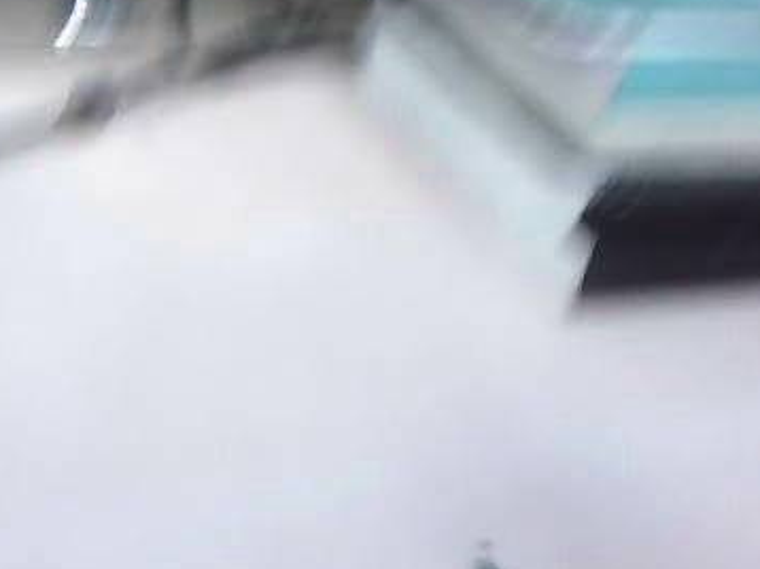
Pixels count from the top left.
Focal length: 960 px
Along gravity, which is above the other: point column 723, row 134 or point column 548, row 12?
point column 548, row 12

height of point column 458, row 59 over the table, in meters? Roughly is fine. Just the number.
0.05

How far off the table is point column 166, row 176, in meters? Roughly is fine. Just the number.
0.00

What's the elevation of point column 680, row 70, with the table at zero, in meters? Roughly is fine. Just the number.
0.09

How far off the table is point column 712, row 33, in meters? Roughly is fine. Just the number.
0.10

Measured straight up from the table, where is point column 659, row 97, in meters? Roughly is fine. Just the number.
0.08

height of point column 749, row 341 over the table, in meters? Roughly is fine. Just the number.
0.00

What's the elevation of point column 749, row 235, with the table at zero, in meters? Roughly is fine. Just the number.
0.03

